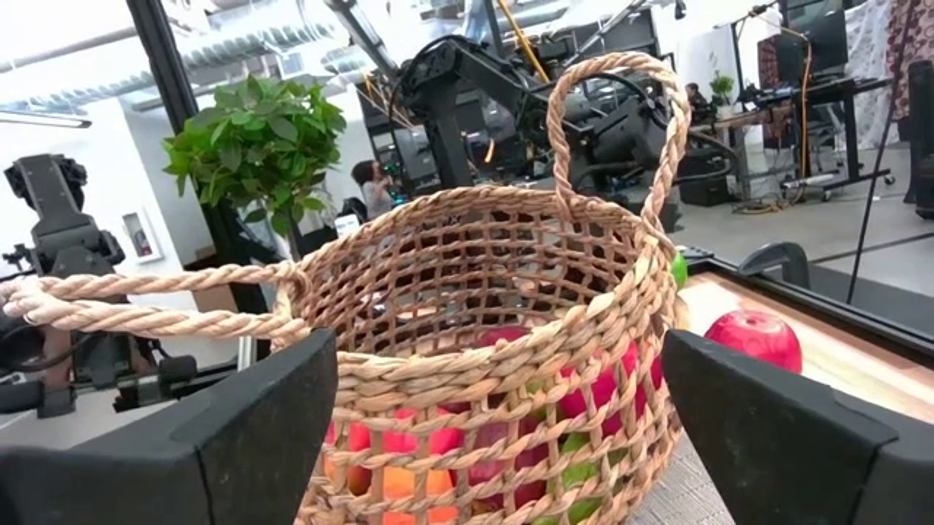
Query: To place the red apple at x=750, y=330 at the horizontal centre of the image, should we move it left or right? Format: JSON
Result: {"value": "left"}
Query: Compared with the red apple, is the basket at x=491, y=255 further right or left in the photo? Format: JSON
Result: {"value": "left"}
